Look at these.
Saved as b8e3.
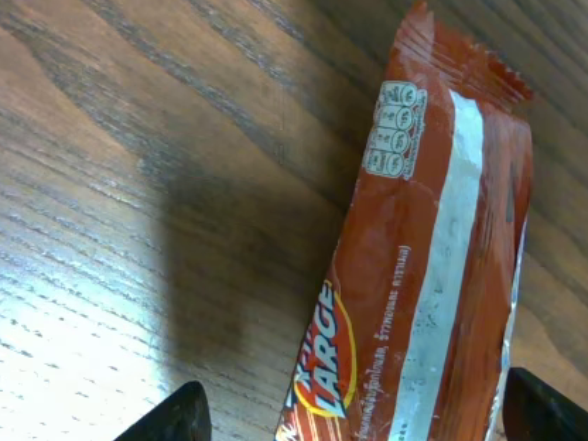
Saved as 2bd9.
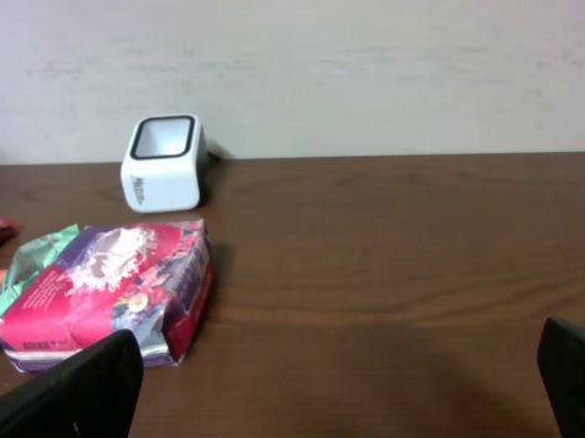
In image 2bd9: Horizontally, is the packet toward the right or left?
left

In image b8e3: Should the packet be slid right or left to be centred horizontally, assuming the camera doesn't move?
left

